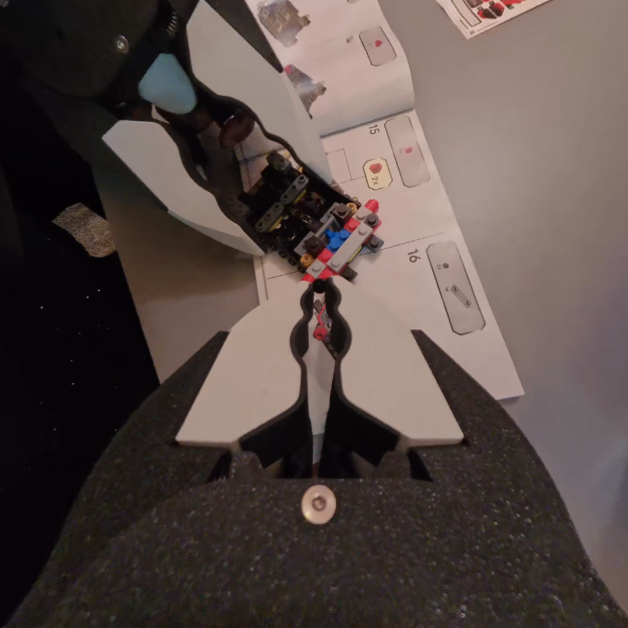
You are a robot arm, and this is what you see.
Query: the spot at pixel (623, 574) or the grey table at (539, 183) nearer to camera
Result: Of the spot at pixel (623, 574) and the grey table at (539, 183), the one in front from the camera's view is the spot at pixel (623, 574).
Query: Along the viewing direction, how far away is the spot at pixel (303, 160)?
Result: Judging by eye, the spot at pixel (303, 160) is 5.9 inches from the camera.
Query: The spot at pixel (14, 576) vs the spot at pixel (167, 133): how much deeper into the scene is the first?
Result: The spot at pixel (14, 576) is farther from the camera than the spot at pixel (167, 133) by 1.0 inches.
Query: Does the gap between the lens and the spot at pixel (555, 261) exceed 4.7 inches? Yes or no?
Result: yes
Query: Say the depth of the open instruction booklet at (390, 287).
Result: Looking through the camera, the open instruction booklet at (390, 287) is about 6.6 inches away.
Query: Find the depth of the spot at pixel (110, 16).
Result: The depth at the spot at pixel (110, 16) is 4.6 inches.
